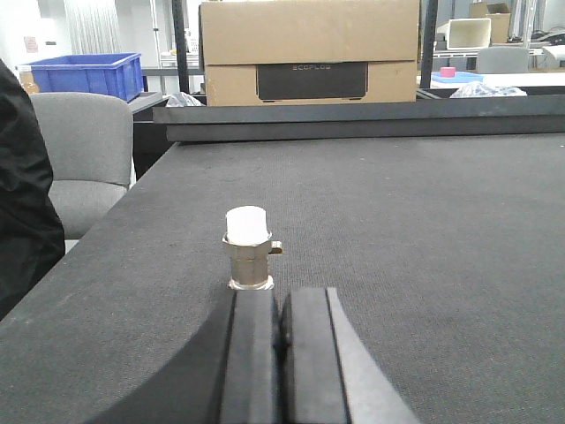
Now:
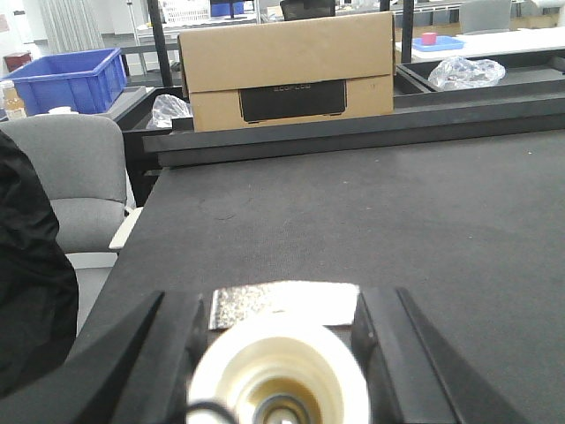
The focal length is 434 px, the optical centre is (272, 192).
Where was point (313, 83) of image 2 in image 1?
[334, 63]
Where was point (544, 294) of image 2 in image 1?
out of view
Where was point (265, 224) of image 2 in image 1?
[273, 186]
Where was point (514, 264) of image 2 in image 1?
[555, 225]
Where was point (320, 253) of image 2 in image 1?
[333, 209]
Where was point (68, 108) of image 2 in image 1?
hidden
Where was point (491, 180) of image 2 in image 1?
[522, 164]
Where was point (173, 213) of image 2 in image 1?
[176, 174]
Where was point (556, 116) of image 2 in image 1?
out of view
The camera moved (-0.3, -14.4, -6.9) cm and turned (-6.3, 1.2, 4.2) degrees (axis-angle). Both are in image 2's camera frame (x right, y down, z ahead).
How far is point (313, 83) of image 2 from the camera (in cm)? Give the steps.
In image 1: (334, 63)
Lens distortion: small
Without the rotation = (334, 63) rotated by (6.3, -1.2, -4.2) degrees = (315, 5)
Shift in y = 5 − 83 = -78 px
Pixels from centre = 5 − 192 = -187 px
Depth = (focal length × move down − pixels from centre × move ahead) / shift = (434 × (-14.4) − (-187) × (-6.9)) / (-78) = (-6249.6 − 1290.3) / (-78) = -7539.9 / (-78) = 96.7 cm
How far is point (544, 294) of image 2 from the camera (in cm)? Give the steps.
In image 1: out of view, so can't triangulate
Depth ≈ 55.0 cm
